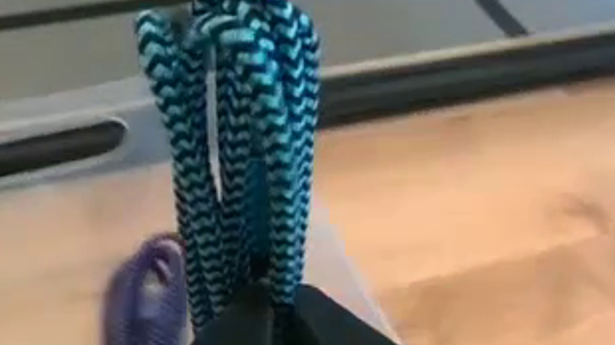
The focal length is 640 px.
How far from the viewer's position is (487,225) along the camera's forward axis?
0.301 m

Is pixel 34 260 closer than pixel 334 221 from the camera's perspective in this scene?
Yes

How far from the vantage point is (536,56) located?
0.371 meters

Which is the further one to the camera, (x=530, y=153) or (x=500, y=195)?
(x=530, y=153)

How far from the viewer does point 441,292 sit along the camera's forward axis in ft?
0.893

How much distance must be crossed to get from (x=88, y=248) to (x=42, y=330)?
0.040 meters

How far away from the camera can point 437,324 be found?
0.261 meters

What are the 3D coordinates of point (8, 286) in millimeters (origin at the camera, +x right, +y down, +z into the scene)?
(-117, 45, 238)

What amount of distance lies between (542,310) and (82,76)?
5.136 ft

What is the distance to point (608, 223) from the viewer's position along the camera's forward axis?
31.4 cm

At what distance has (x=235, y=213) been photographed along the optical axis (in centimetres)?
10.4

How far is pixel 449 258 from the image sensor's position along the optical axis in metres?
0.285

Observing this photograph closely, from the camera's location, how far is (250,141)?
99mm

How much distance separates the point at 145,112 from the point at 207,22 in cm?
20.2

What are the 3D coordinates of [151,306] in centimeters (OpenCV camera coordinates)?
(-5.7, 4.9, 22.8)

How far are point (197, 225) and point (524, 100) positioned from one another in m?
0.299

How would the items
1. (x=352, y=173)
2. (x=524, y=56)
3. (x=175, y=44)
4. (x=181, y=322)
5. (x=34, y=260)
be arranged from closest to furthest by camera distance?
(x=175, y=44) → (x=181, y=322) → (x=34, y=260) → (x=352, y=173) → (x=524, y=56)

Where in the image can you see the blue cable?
[239,123]
